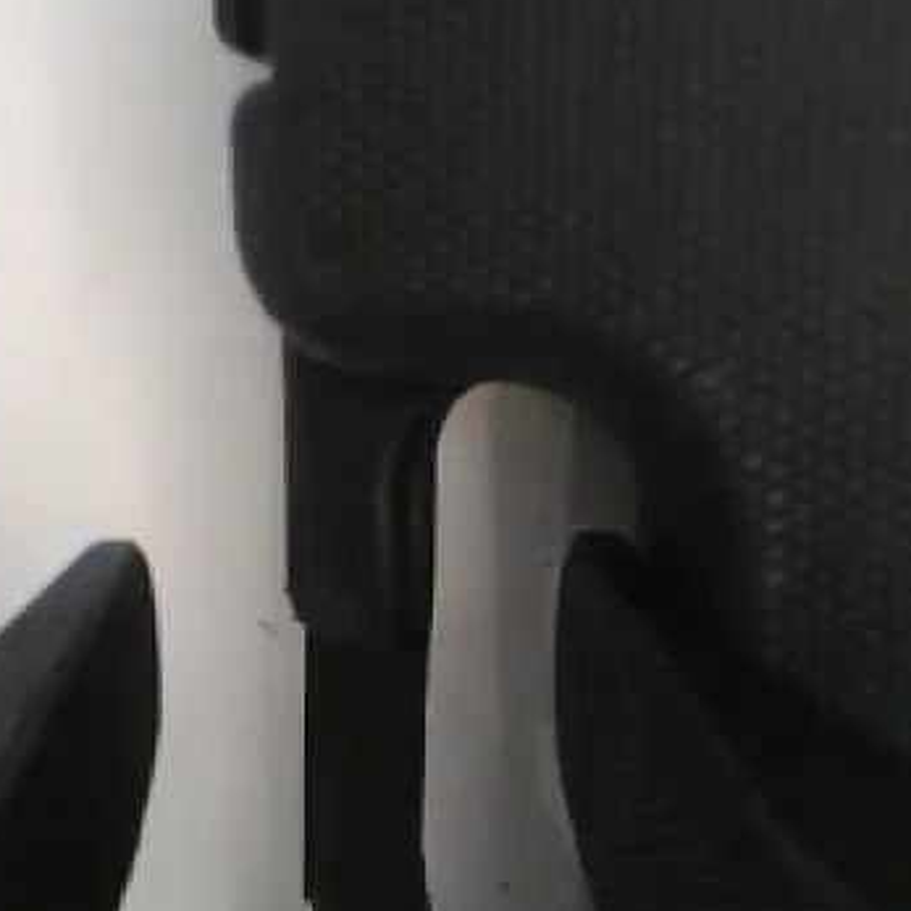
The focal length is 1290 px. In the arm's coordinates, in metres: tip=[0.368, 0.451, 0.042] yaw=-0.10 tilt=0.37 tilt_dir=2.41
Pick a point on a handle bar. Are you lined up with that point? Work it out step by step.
Handle bar: pixel (355, 796)
Going straight down, the gripper lands at: (400, 643)
Error right in the picture ~ -0.007 m
Error up in the picture ~ -0.022 m
Picture right, in the arm's axes = (cos(yaw), sin(yaw)) = (cos(-0.10), sin(-0.10)) = (0.995, -0.100)
Picture up, in the arm's axes = (-sin(yaw), cos(yaw)) = (0.100, 0.995)
Move = error right * picture right + error up * picture up = -0.007 * (0.995, -0.100) + (-0.022) * (0.100, 0.995) = (-0.009, -0.021) m
New position = tip + move = (0.368, 0.451) + (-0.009, -0.021) = (0.359, 0.430) m
Length of the move = sqrt((-0.009)**2 + (-0.021)**2) = 0.023 m
Lined up (within 0.02 m)? 0.023 >= 0.02, so no
